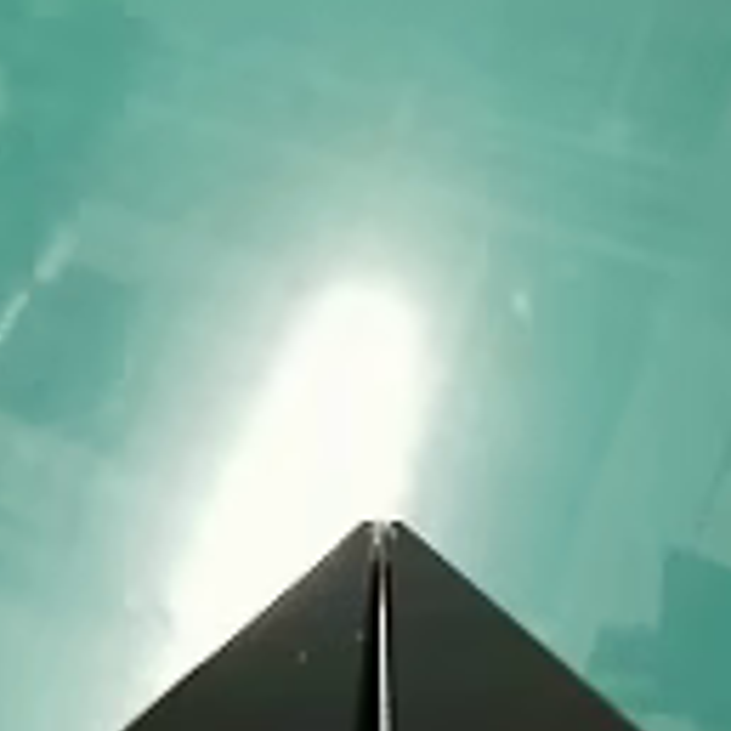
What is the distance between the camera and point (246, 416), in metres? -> Roughly 0.388 metres
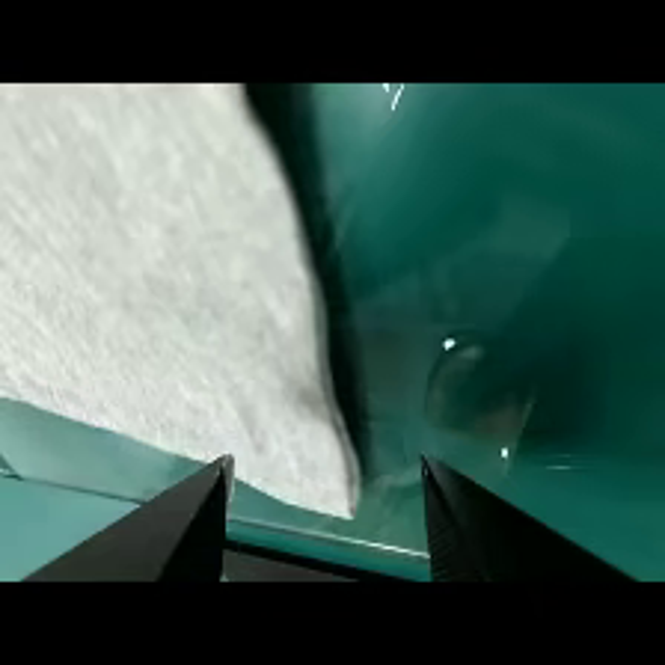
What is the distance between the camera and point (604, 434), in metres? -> Roughly 0.143 metres
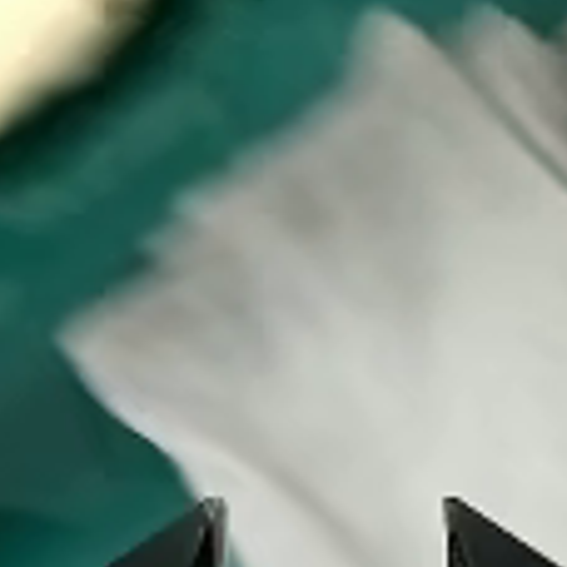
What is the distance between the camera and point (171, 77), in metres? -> Roughly 0.423 metres
